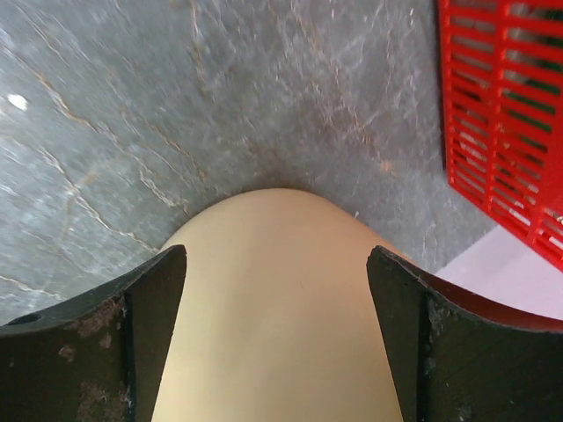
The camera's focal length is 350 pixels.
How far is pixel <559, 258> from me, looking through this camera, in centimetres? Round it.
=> 30 cm
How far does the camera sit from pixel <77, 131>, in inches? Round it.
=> 8 in
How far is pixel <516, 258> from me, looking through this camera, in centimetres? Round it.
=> 56 cm
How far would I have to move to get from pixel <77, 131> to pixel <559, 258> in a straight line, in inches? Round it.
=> 15 in
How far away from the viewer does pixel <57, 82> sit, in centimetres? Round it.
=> 18 cm
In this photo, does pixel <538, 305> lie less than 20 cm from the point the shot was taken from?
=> no
